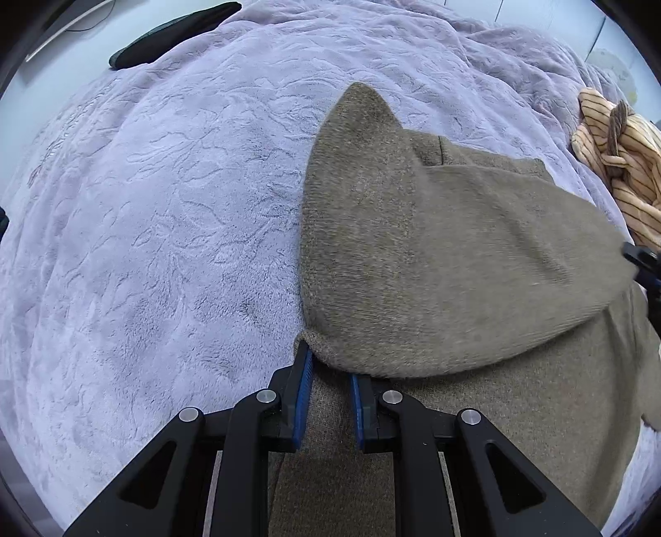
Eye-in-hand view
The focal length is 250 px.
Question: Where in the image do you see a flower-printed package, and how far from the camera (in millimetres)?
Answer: I'd need a view that shows the flower-printed package, and this one doesn't.

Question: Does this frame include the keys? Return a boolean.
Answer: false

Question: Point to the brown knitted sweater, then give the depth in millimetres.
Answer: (434,247), 130 millimeters

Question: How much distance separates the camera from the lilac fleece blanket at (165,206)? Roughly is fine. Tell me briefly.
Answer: It's about 136 millimeters away.

